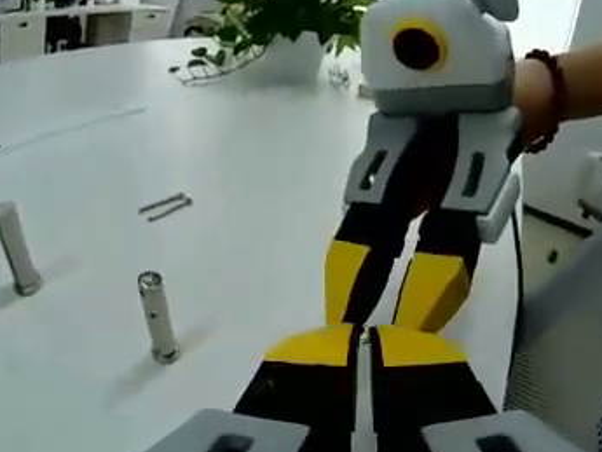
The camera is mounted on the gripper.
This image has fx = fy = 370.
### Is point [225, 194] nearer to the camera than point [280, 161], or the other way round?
Point [225, 194].

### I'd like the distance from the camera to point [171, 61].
85.0 cm.

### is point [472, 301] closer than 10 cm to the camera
No.

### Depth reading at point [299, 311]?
25.9 cm.

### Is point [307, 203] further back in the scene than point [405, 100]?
Yes.

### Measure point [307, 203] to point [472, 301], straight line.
19.0 cm.

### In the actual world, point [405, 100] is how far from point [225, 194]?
24.3 cm.

